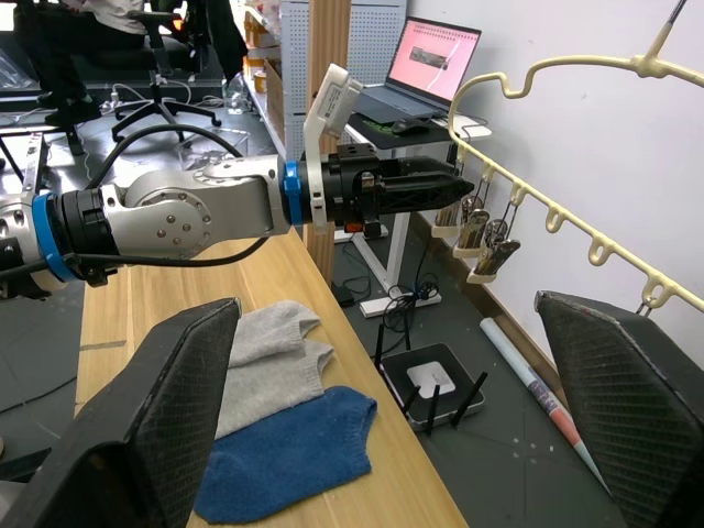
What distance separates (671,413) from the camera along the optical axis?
0.063m

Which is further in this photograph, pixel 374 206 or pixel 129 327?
pixel 129 327

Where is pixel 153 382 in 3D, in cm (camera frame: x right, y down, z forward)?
(-3.0, 1.8, 6.5)

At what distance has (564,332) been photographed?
0.311 ft

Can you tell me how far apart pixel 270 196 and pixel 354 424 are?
243 millimetres

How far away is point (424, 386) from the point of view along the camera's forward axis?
1.309 meters

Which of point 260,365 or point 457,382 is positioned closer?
point 260,365

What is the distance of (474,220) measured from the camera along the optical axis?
354 mm

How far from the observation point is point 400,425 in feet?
1.431

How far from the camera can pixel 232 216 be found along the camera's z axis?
0.300 meters

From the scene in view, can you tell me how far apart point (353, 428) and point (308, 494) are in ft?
0.242

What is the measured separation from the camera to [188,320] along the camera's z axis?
0.083m

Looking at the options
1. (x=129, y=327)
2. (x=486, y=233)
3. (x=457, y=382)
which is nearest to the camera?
(x=486, y=233)

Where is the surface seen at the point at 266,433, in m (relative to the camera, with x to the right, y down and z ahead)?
(-0.081, 0.162, 0.405)

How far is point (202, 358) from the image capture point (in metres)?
0.081

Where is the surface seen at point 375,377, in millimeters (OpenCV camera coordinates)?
(26, 128, 478)

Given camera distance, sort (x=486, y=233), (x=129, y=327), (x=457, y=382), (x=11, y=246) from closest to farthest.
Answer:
(x=11, y=246), (x=486, y=233), (x=129, y=327), (x=457, y=382)

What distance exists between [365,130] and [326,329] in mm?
940

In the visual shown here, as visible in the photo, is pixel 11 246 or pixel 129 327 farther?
pixel 129 327

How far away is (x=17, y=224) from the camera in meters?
0.258

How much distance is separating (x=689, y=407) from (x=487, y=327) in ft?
5.189

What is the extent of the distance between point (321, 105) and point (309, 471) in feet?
1.015

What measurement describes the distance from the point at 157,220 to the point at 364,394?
0.273 metres
